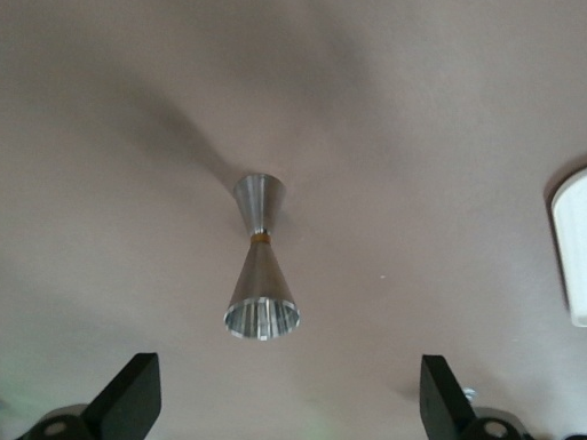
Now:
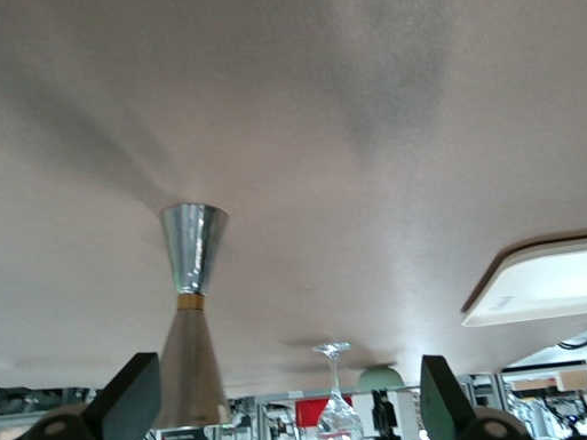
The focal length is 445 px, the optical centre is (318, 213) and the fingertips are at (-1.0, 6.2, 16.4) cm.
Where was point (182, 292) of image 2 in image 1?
[253, 234]
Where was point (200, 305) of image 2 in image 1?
[268, 240]
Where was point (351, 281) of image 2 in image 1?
[422, 264]
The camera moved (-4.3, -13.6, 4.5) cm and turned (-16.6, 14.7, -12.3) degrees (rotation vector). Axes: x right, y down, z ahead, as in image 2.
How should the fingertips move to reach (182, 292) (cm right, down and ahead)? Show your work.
In image 1: (253, 234)
Lens distortion: small
Without the rotation = (253, 234) rotated by (16.6, -14.7, 12.3) degrees = (136, 70)
Shift in y = 70 - 292 = -222 px
Pixels from centre = 70 - 213 = -143 px
Depth = (focal length × move down - pixels from centre × move ahead) / shift = (445 × (-13.6) - (-143) × 4.5) / (-222) = (-6052 - (-643.5)) / (-222) = -5408.5 / (-222) = 24.4 cm
Right of the camera = (x - centre x) × depth / focal length = (182 - 318) × 24.4 / 445 = -7.5 cm
Down from the camera = (y - centre y) × depth / focal length = (292 - 213) × 24.4 / 445 = 4.3 cm
From the fingertips = (right, down, depth) - fingertips = (-7.5, 4.3, 24.4) - (-1.0, 6.2, 16.4) = (-6.5, -1.9, 8.0) cm
Between the fingers? no
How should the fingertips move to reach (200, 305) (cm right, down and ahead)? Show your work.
In image 1: (268, 240)
Lens distortion: small
Without the rotation = (268, 240) rotated by (16.6, -14.7, 12.3) degrees = (152, 81)
Shift in y = 81 - 305 = -224 px
Pixels from centre = 81 - 213 = -132 px
Depth = (focal length × move down - pixels from centre × move ahead) / shift = (445 × (-13.6) - (-132) × 4.5) / (-224) = (-6052 - (-594)) / (-224) = -5458 / (-224) = 24.4 cm
Right of the camera = (x - centre x) × depth / focal length = (200 - 318) × 24.4 / 445 = -6.5 cm
Down from the camera = (y - centre y) × depth / focal length = (305 - 213) × 24.4 / 445 = 5.0 cm
From the fingertips = (right, down, depth) - fingertips = (-6.5, 5.0, 24.4) - (-1.0, 6.2, 16.4) = (-5.5, -1.2, 8.0) cm
Between the fingers? no
